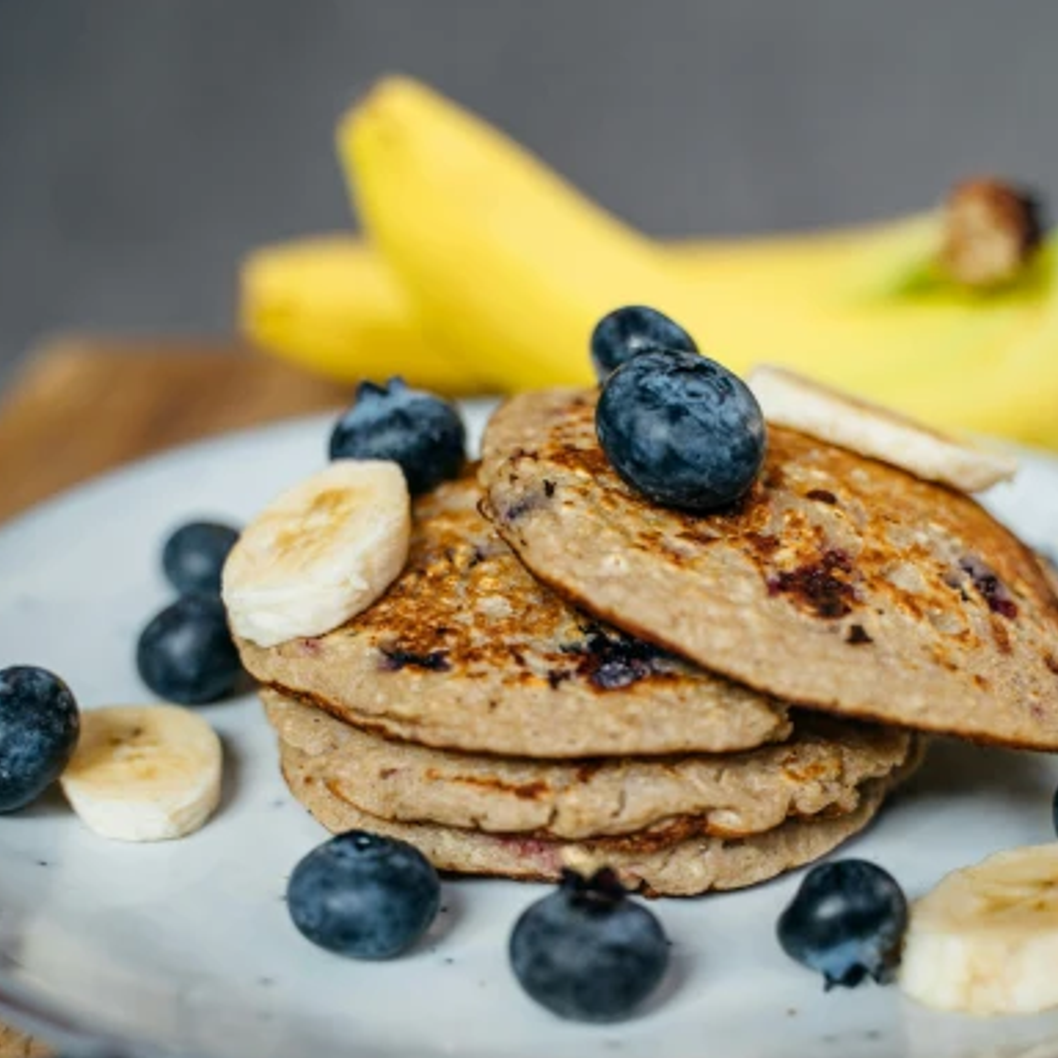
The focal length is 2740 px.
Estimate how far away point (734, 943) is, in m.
0.281
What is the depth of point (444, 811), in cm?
28.5
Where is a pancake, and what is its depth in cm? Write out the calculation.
Pixel: (590, 783)
Edge pixels: (282, 750), (905, 761)
Size in pixels = sqrt((905 - 282)**2 + (761 - 750)**2) = 623 px
Physical size ~ 6.5 cm
Distance from the camera = focal length * physical size / size in pixels = 2740 * 6.5 / 623 = 28.6 cm
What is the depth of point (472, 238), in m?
0.425
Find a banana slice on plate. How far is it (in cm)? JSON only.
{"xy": [1051, 927], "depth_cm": 26.2}
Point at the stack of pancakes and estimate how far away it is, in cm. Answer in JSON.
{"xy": [665, 665], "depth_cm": 28.4}
